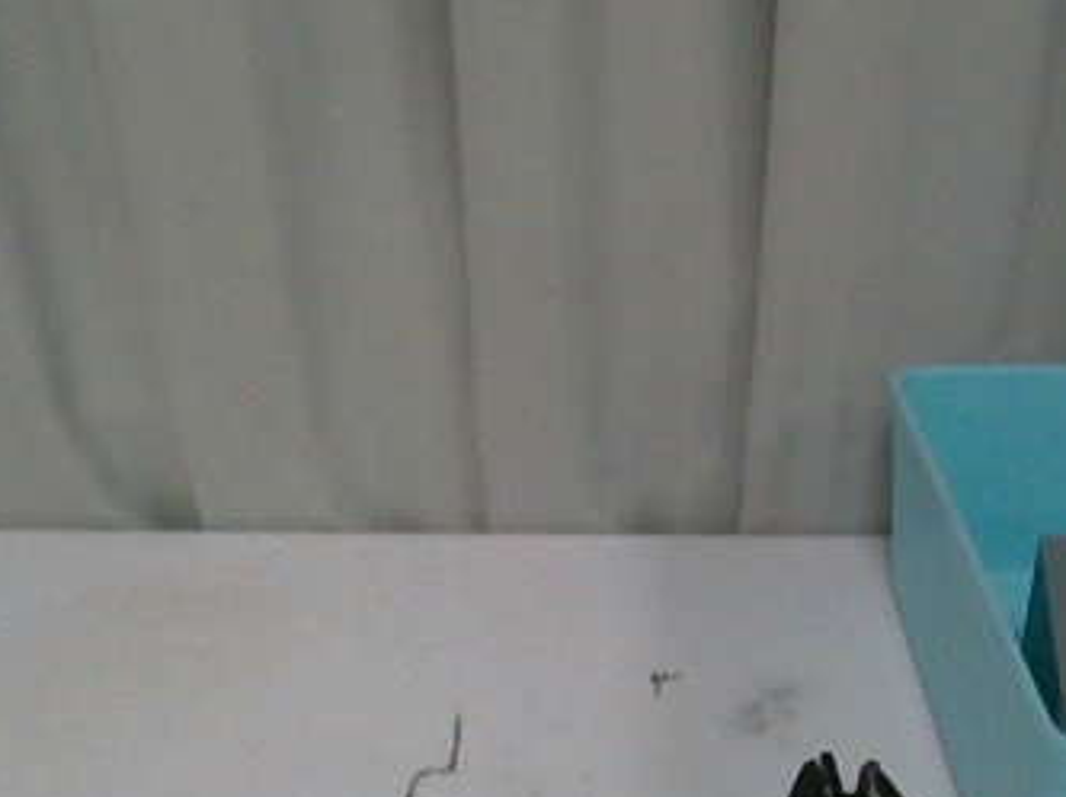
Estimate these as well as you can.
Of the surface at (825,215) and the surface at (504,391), the surface at (504,391) is lower.
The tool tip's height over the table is 26.8 cm.
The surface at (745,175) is 18.0 cm above the table.
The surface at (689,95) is 21.3 cm above the table.
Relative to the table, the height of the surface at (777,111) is 20.9 cm.
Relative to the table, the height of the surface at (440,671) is 0.0 cm.
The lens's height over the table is 34.0 cm.
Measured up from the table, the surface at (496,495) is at 2.3 cm.
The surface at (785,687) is 0.0 cm above the table.
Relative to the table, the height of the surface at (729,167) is 18.4 cm.
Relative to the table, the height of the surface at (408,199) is 17.0 cm.
